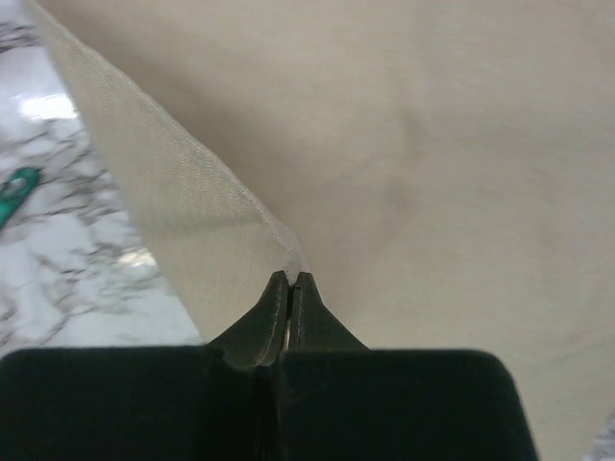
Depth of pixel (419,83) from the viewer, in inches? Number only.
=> 9.1
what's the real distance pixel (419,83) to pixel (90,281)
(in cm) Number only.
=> 25.1
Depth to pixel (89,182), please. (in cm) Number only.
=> 23.7
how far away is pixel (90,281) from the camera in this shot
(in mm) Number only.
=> 255
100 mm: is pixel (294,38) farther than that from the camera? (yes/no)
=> Yes.
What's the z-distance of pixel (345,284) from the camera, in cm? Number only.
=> 26.5
